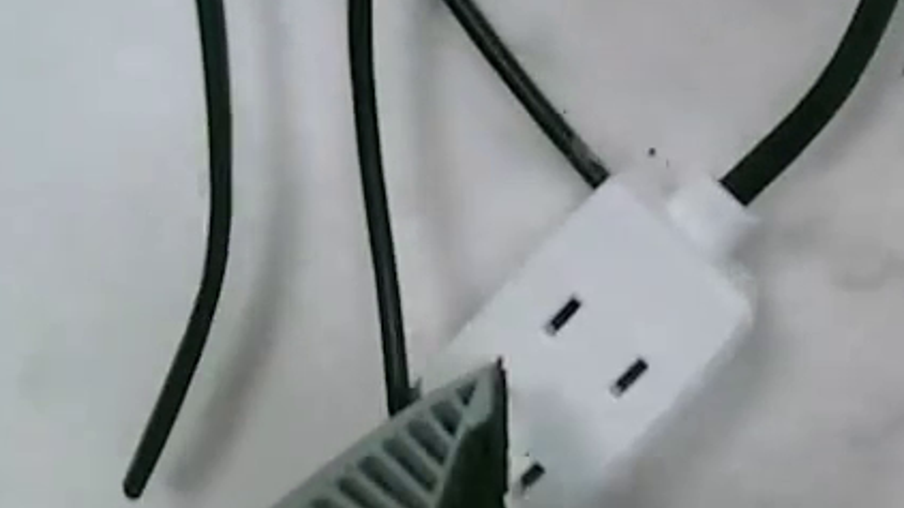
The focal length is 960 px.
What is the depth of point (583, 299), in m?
0.132
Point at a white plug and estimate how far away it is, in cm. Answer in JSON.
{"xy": [622, 318], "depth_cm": 13.1}
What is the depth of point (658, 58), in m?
0.137
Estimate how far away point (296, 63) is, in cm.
14.9
